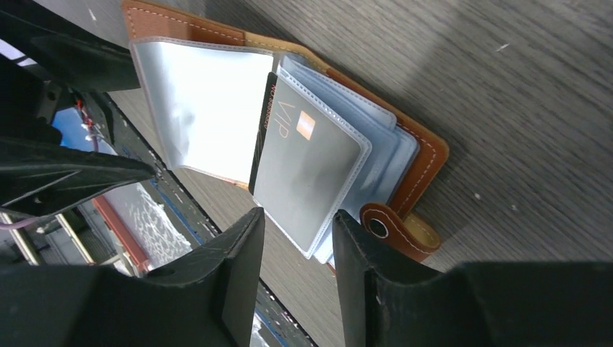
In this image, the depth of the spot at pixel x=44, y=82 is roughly 20.6 centimetres.
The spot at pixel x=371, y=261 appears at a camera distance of 8.2 centimetres.
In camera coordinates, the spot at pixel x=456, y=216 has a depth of 12.3 centimetres.
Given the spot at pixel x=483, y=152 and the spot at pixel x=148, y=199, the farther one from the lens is the spot at pixel x=148, y=199.
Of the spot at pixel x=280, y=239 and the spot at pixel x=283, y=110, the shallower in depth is the spot at pixel x=283, y=110.
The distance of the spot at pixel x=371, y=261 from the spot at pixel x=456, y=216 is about 6.0 centimetres.
